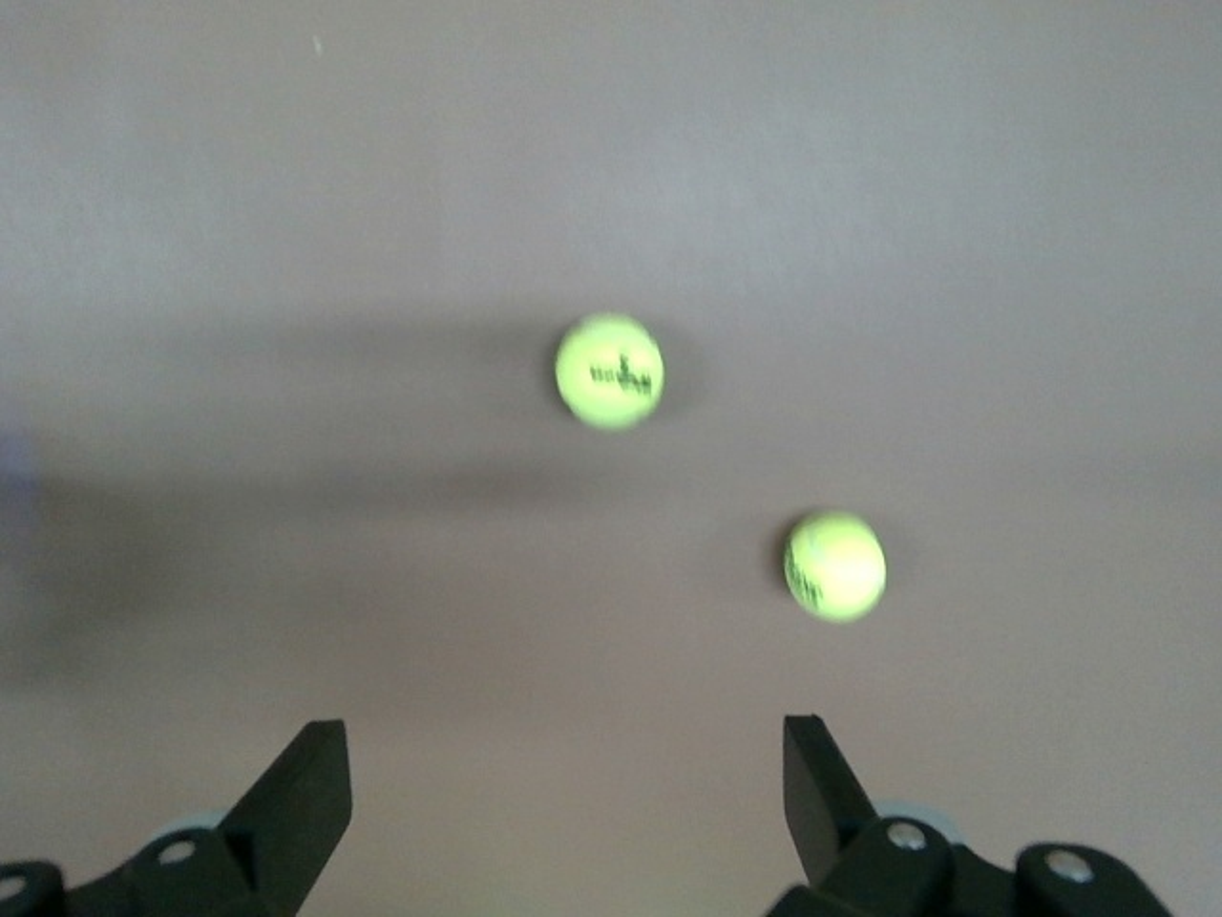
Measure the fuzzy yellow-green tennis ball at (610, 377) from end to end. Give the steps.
True span ~ 7.2 cm
Edge pixels: (610, 314), (610, 428)
Span in the image = 428 - 314 = 114 px
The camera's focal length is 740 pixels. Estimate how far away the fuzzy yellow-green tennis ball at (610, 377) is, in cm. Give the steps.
Depth = focal length * true span / span in the image = 740 * 7.2 / 114 = 46.7 cm
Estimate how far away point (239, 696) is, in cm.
58.3
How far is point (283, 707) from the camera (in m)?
0.585
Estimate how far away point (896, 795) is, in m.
0.607
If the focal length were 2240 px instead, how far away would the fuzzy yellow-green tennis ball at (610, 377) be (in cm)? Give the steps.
Depth = focal length * true span / span in the image = 2240 * 7.2 / 114 = 141.5 cm
